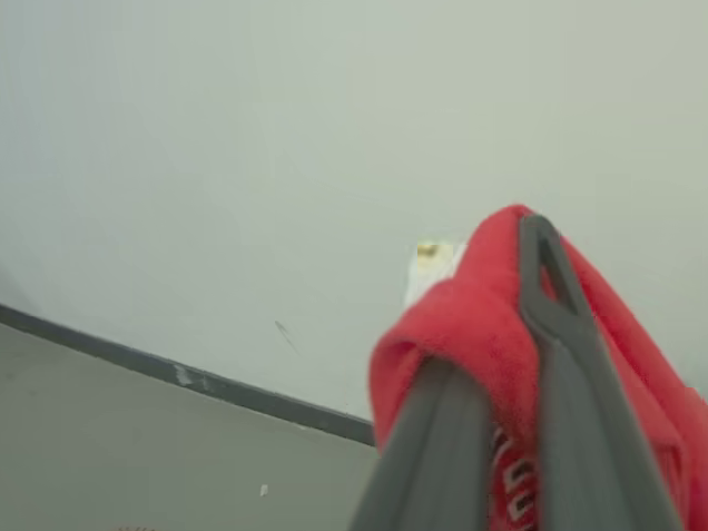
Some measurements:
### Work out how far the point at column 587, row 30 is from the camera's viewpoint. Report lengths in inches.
16.1 inches.

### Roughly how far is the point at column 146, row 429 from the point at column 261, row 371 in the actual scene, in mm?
183 millimeters.

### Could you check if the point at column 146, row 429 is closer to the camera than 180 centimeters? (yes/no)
Yes.

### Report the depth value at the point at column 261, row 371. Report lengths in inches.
35.1 inches.

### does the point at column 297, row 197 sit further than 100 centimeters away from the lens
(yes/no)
No.

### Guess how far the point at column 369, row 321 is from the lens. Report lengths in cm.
72.8 centimeters.

